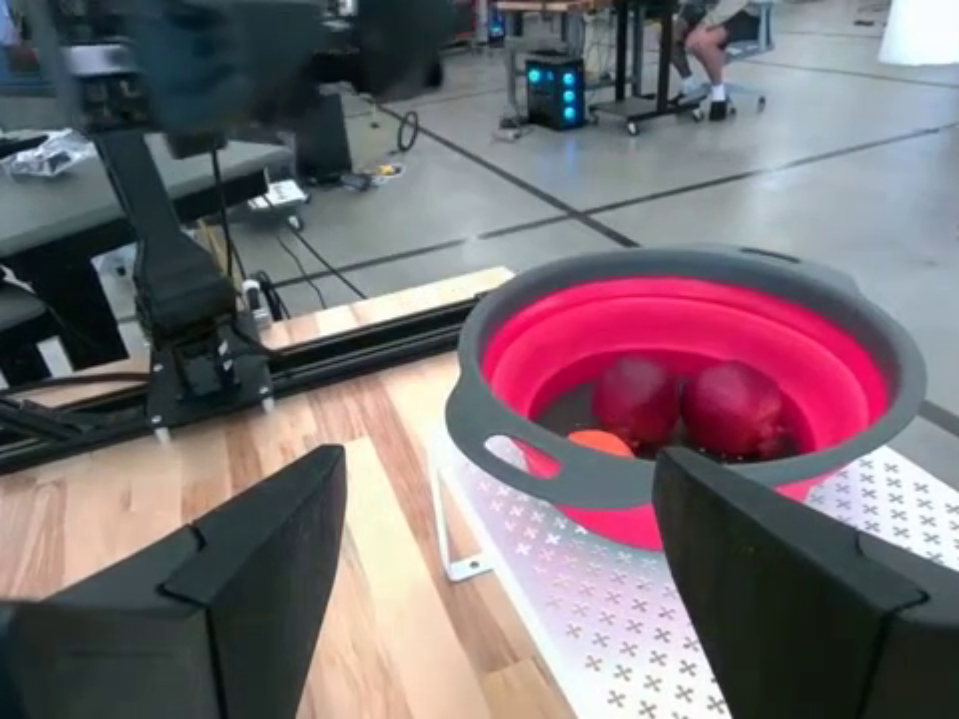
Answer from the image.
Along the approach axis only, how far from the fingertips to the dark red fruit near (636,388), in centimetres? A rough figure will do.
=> Something like 22 centimetres.
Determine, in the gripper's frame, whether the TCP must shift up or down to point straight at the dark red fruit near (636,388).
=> It's down in the gripper's frame.
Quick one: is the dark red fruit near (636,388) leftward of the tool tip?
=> no
